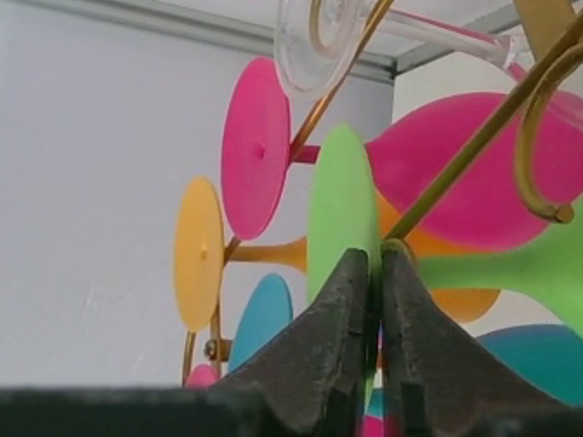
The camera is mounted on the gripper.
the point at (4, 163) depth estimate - 75.0 centimetres
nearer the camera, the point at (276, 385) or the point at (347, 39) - The point at (276, 385)
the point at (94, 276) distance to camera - 78.4 centimetres
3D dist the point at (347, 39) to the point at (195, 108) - 62.8 centimetres
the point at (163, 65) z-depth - 81.3 centimetres
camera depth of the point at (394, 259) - 13.2 centimetres
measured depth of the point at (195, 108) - 82.8 centimetres
